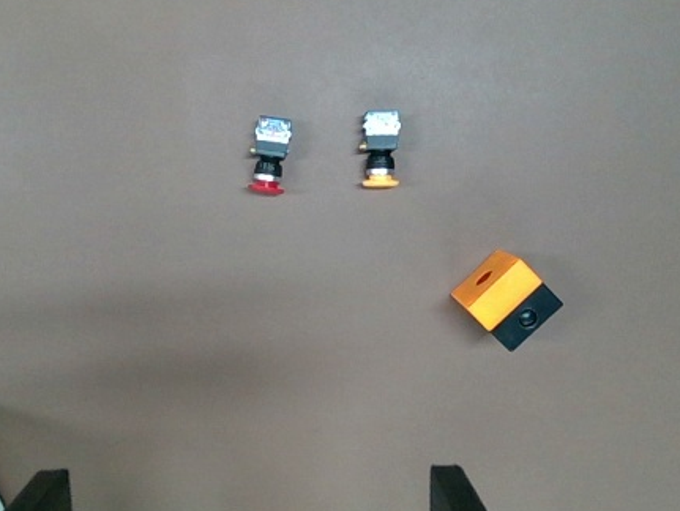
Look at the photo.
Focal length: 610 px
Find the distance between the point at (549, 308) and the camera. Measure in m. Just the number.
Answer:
0.618
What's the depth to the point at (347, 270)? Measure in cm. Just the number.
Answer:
67.9
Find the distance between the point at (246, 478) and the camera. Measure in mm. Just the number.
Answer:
708
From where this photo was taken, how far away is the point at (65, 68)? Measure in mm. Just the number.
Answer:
630
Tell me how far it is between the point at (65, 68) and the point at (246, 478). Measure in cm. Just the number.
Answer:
50.4
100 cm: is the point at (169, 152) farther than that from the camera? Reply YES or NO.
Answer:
NO.
